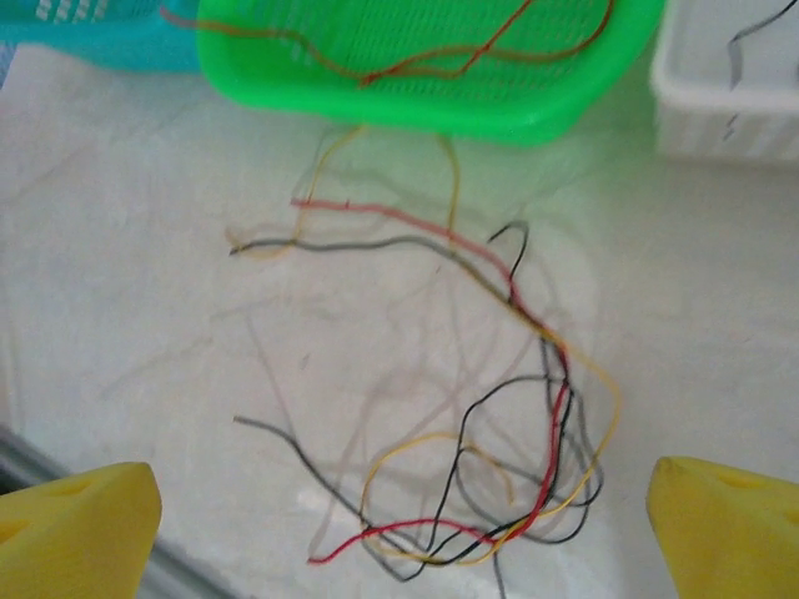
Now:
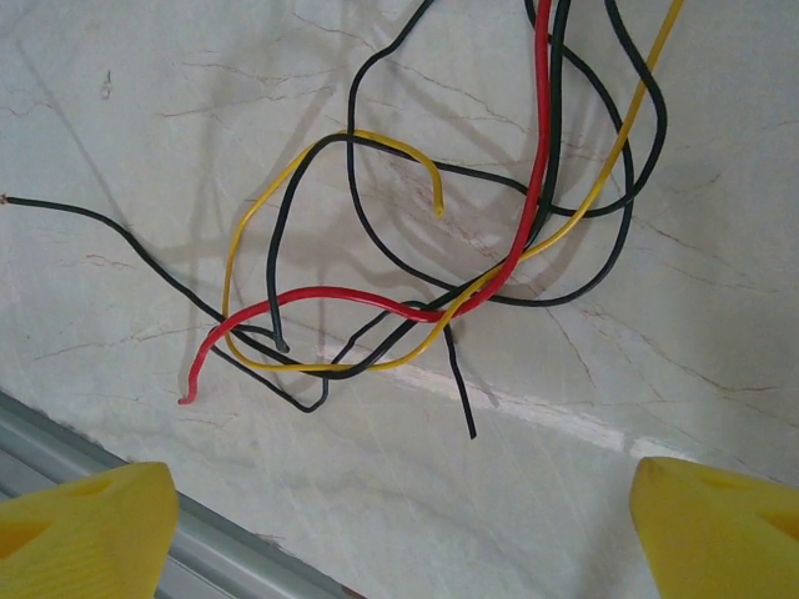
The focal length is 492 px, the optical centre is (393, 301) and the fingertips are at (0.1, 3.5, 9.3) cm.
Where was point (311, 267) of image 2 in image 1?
[418, 496]
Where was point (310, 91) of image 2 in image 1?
[434, 404]
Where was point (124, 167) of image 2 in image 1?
[304, 408]
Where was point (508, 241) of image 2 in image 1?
[530, 506]
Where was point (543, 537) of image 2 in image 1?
out of view
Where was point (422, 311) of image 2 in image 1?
[487, 538]
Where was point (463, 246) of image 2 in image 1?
[507, 504]
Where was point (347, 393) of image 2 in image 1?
[432, 575]
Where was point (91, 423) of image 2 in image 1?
[227, 565]
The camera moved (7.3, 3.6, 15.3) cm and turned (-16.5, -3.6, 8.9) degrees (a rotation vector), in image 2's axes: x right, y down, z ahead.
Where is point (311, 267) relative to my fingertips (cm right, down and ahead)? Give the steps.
Same point in image 1: (418, 496)
Lens distortion: small
Corrected for the turn = (418, 496) rotated by (16.5, 3.6, -8.9) degrees = (464, 338)
Disparity in x = 464 - 311 = 153 px
Pixels from centre = 464 - 393 = 71 px
Depth = (focal length * move right - pixels from centre * move ahead) / disparity = (492 * 7.3 - 71 * 15.3) / 153 = (3591.6 - 1086.3) / 153 = 2505.3 / 153 = 16.4 cm
Right of the camera = (x - centre x) * depth / focal length = (311 - 393) * 16.4 / 492 = -2.7 cm
Down from the camera = (y - centre y) * depth / focal length = (267 - 301) * 16.4 / 492 = -1.1 cm
Offset = (right, down, depth) - fingertips = (-2.7, -1.1, 16.4) - (0.1, 3.5, 9.3) = (-2.8, -4.6, 7.1) cm
Would the fingertips close on that exact spot? no
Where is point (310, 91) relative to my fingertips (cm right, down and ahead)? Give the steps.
Same point in image 1: (434, 404)
Lens distortion: small
Corrected for the turn = (434, 404) rotated by (16.5, 3.6, -8.9) degrees = (469, 252)
Disparity in y = 252 - 91 = 161 px
Pixels from centre = 252 - 301 = -49 px
Depth = (focal length * move down - pixels from centre * move ahead) / disparity = (492 * 3.6 - (-49) * 15.3) / 161 = (1771.2 - (-749.7)) / 161 = 2520.9 / 161 = 15.7 cm
Right of the camera = (x - centre x) * depth / focal length = (310 - 393) * 15.7 / 492 = -2.6 cm
Down from the camera = (y - centre y) * depth / focal length = (91 - 301) * 15.7 / 492 = -6.7 cm
Offset = (right, down, depth) - fingertips = (-2.6, -6.7, 15.7) - (0.1, 3.5, 9.3) = (-2.7, -10.2, 6.4) cm
Would the fingertips close on that exact spot? no
